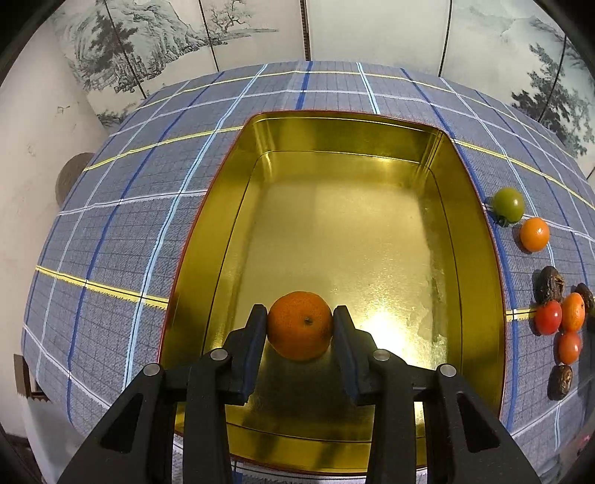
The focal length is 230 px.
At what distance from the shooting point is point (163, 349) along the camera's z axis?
9.5 centimetres

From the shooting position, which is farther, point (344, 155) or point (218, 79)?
point (218, 79)

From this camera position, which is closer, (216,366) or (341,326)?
(216,366)

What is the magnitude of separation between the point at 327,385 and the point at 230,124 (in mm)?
302

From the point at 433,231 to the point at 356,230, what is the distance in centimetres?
6.5

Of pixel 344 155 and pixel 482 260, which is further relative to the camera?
pixel 344 155

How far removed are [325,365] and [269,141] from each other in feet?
0.61

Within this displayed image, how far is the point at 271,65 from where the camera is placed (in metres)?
0.38

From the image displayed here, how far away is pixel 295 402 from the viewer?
0.12m

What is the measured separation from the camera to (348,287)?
148mm

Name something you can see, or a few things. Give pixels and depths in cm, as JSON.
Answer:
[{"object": "gold-lined tin", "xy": [472, 238], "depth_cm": 13.0}]

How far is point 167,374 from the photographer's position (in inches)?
2.55

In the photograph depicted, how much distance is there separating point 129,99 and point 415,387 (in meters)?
1.60

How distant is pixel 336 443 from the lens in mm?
101

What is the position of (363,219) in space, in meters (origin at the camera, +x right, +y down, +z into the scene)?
(0.051, -0.025, 0.171)

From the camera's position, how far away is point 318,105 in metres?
0.26

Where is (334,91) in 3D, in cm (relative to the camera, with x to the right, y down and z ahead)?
(5.6, -24.4, 28.3)

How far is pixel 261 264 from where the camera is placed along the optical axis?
16.1 centimetres
